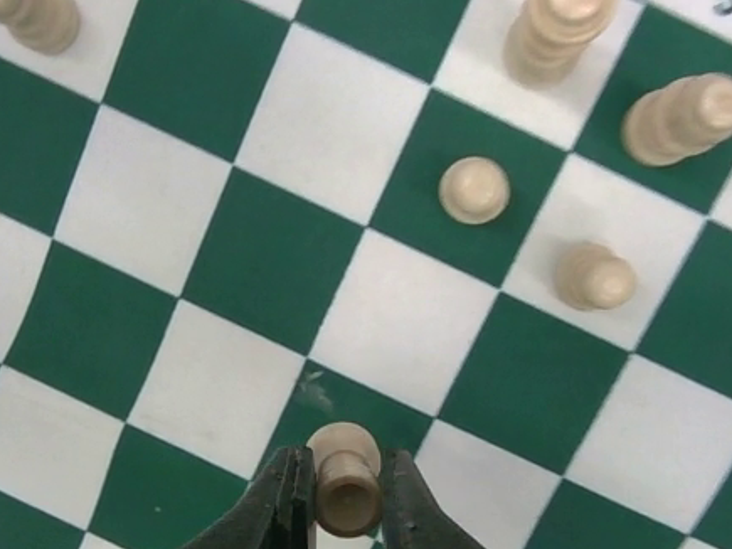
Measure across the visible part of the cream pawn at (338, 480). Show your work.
Actual size ≈ 1.1 cm
Edge pixels: (314, 483), (378, 476)
Size in the image = √((378 − 314)² + (483 − 476)²) = 64 px
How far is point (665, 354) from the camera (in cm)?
18.4
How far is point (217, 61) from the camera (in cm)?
17.9
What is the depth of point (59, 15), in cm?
17.3
